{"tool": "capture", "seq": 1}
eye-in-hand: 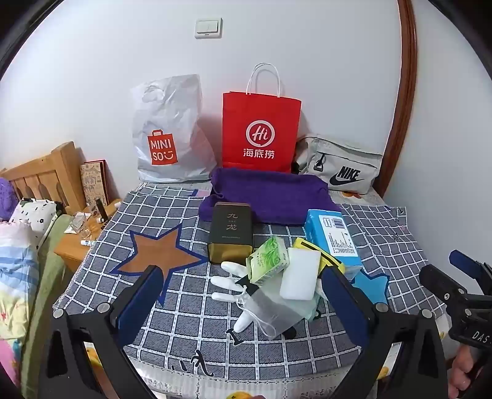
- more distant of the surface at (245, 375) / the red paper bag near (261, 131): red paper bag near (261, 131)
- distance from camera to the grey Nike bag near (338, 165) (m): 0.58
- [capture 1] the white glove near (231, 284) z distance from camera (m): 0.29
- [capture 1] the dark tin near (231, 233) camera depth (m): 0.33
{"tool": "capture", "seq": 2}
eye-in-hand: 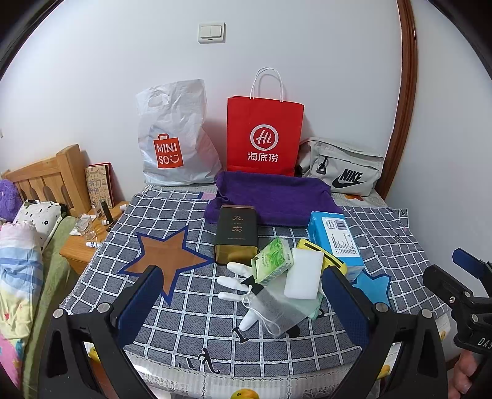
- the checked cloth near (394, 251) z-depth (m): 0.39
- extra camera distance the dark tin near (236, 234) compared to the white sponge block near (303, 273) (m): 0.07
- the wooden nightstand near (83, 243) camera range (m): 0.53
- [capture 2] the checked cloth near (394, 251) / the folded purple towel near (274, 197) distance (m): 0.39
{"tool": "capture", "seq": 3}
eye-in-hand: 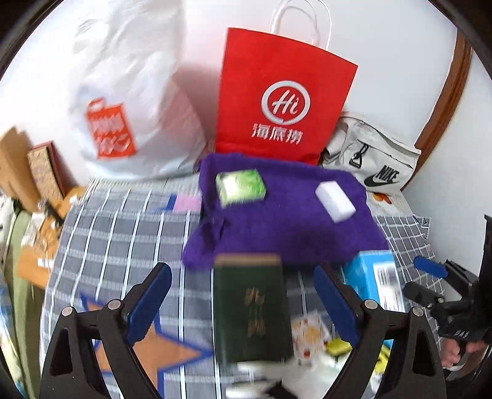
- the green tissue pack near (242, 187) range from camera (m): 0.31
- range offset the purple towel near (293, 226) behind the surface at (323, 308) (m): 0.08
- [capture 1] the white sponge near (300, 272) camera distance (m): 0.26
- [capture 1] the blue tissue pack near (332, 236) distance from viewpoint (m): 0.35
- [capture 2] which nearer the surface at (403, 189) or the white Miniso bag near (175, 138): white Miniso bag near (175, 138)
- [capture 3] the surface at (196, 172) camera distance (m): 0.36
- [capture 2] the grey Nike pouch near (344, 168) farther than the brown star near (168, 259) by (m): 0.24
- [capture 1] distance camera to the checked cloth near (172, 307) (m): 0.26
